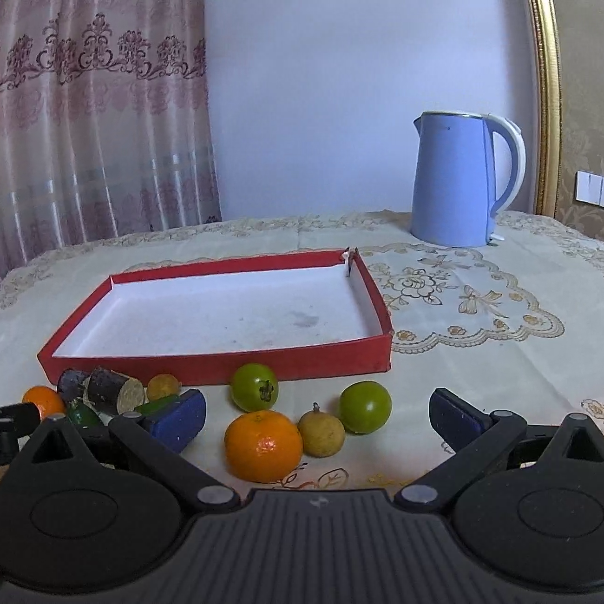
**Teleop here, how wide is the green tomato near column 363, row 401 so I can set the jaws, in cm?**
Probably around 3cm.

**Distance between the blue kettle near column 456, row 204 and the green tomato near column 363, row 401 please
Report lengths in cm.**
Approximately 43cm.

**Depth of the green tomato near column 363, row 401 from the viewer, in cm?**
It's 20cm away.

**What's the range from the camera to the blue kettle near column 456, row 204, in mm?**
Approximately 517mm.

